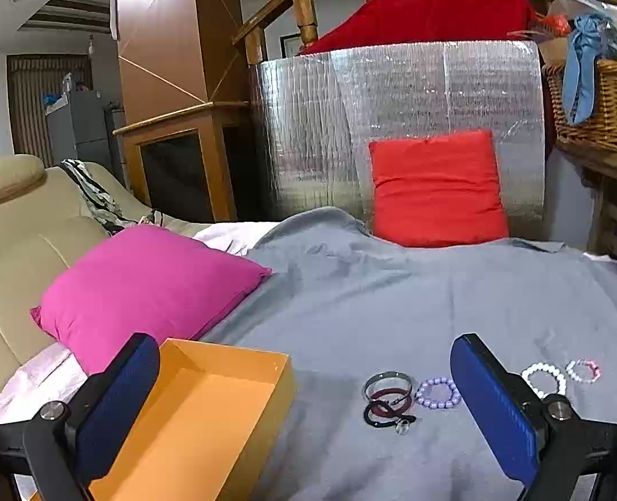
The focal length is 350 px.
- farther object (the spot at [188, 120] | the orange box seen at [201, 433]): The spot at [188, 120].
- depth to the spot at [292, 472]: 32.0 cm.
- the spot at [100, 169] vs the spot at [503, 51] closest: The spot at [503, 51].
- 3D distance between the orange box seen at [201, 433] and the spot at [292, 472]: 13.0 cm.
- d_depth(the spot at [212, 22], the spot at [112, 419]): 91.6 cm.
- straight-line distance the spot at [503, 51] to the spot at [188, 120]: 104.5 cm.
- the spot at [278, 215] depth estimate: 133.0 cm.
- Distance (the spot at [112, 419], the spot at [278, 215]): 127.2 cm.
